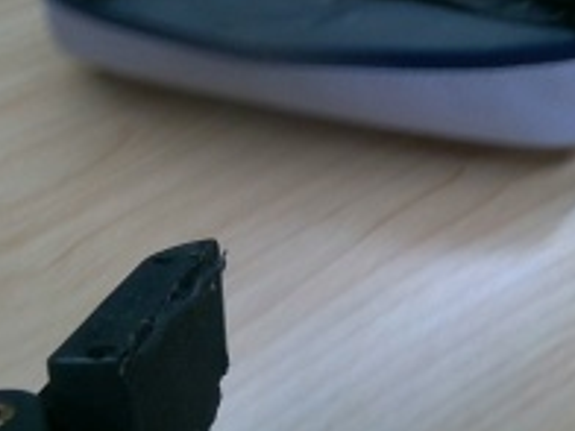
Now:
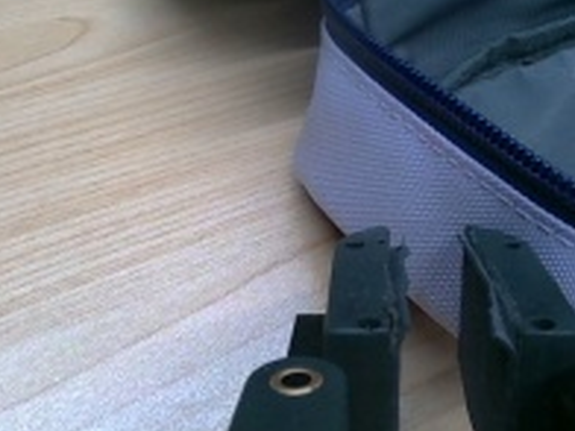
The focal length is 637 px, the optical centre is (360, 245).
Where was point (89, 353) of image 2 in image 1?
[284, 286]
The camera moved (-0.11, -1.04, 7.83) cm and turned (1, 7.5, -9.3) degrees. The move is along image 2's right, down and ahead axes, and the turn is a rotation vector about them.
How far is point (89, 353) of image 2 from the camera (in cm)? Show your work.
Same point in image 1: (284, 286)
Lens distortion: small
With the camera's turn undone = (284, 286) rotated by (-1, -7.5, 9.3) degrees = (191, 278)
Disparity in x = 191 − 89 = 102 px
Pixels from centre = 191 − 360 = -169 px
Depth = (focal length × move right − pixels from centre × move ahead) / disparity = (637 × (-0.11) − (-169) × 7.83) / 102 = (-70.07 − (-1323.27)) / 102 = 1253.2 / 102 = 12.3 cm
